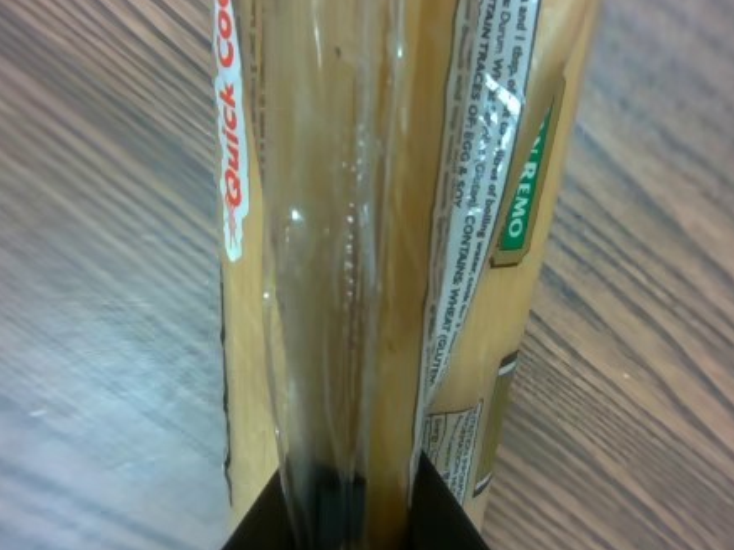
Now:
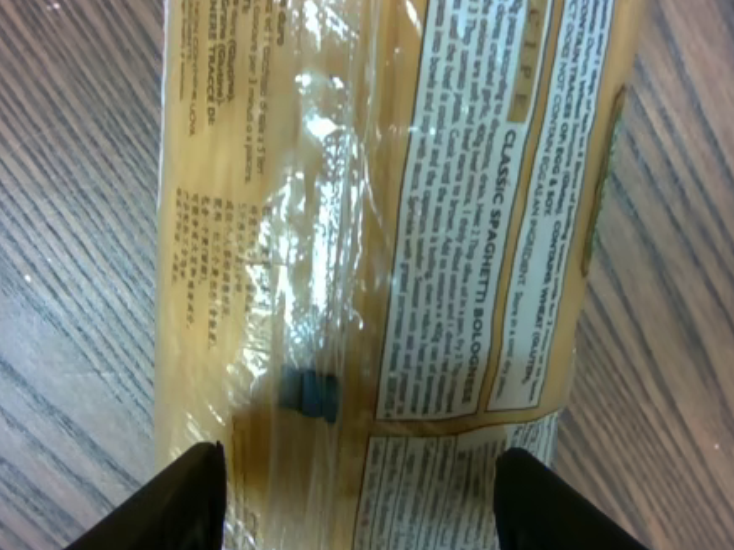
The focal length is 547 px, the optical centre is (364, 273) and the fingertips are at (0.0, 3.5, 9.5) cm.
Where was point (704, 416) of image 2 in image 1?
[605, 354]
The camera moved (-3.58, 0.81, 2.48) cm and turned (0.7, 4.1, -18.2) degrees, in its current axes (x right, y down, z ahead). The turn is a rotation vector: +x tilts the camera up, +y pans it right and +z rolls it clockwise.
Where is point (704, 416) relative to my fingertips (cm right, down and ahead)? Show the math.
In image 1: (605, 354)
Lens distortion: small
With the camera's turn undone = (605, 354) rotated by (-0.7, -4.1, 18.2) degrees = (524, 422)
Shift in x = 524 - 704 = -180 px
Pixels from centre = 524 - 364 = 160 px
Depth = (focal length × move right - pixels from centre × move ahead) / shift = (547 × (-3.58) - 160 × 2.48) / (-180) = (-1958.26 - 396.8) / (-180) = -2355.06 / (-180) = 13.1 cm
Right of the camera = (x - centre x) × depth / focal length = (704 - 364) × 13.1 / 547 = 8.1 cm
Down from the camera = (y - centre y) × depth / focal length = (416 - 273) × 13.1 / 547 = 3.4 cm
Offset = (right, down, depth) - fingertips = (8.1, 3.4, 13.1) - (0.0, 3.5, 9.5) = (8.1, -0.1, 3.6) cm
Between the fingers? no
